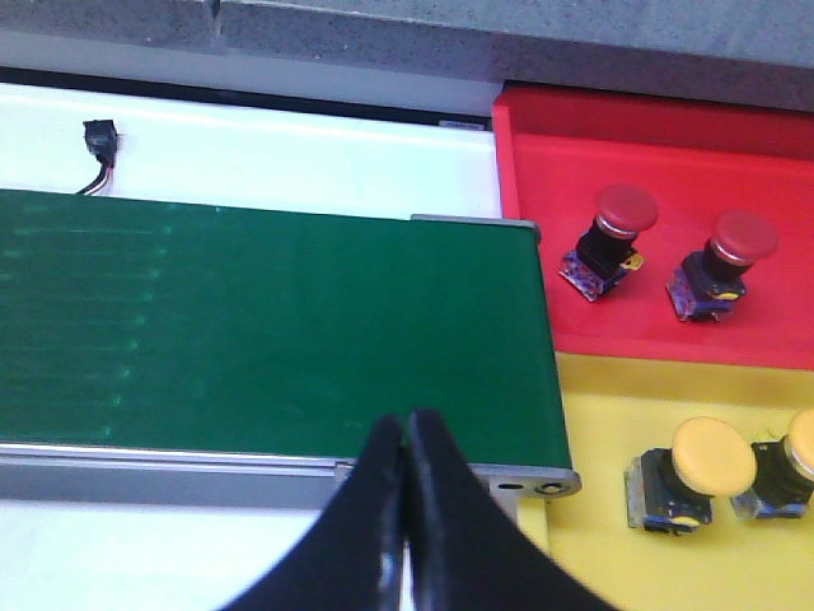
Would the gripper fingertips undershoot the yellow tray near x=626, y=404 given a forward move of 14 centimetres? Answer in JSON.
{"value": true}

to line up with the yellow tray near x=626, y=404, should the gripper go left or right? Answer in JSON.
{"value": "right"}

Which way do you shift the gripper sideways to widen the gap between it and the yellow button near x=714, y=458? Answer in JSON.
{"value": "left"}

